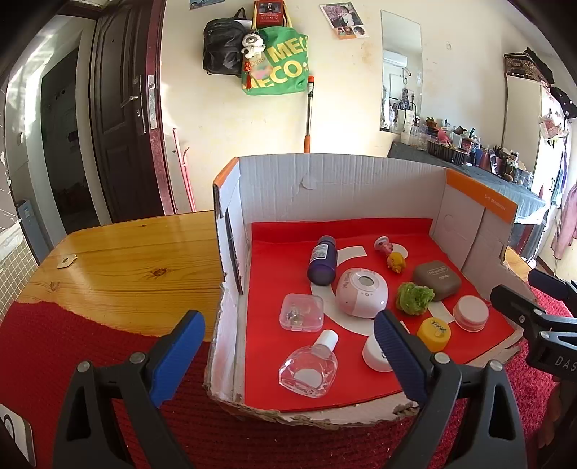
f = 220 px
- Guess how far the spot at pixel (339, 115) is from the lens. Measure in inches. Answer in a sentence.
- Along the camera's viewing axis, the spot at pixel (339, 115) is 41.2 inches out.
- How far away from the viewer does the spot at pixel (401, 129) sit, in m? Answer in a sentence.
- From the viewpoint of this photo, the spot at pixel (401, 129) is 1.092 meters away.
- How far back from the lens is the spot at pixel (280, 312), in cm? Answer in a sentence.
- Looking through the camera, the spot at pixel (280, 312) is about 18.5 centimeters away.
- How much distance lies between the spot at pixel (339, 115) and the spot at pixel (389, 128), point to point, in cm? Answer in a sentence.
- The spot at pixel (389, 128) lies at a distance from the spot at pixel (339, 115) of about 34.2 centimeters.
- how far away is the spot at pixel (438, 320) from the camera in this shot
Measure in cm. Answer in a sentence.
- The estimated depth of the spot at pixel (438, 320) from the camera is 15.1 centimeters.
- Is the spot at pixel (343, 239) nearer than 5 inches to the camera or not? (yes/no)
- No
